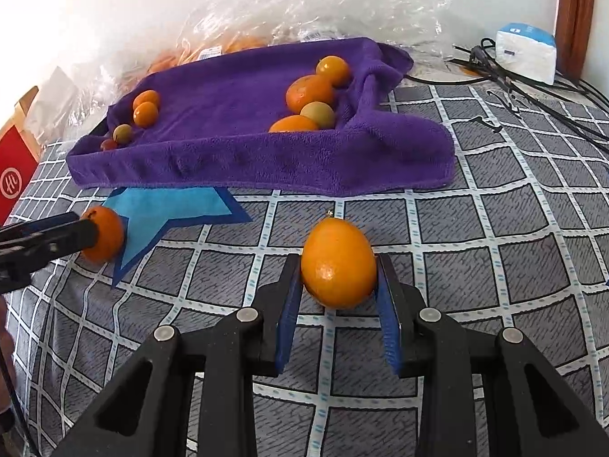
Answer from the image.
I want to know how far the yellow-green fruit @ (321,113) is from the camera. about 19.8 cm
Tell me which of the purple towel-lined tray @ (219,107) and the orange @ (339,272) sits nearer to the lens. the orange
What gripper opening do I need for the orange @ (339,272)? about 3.0 cm
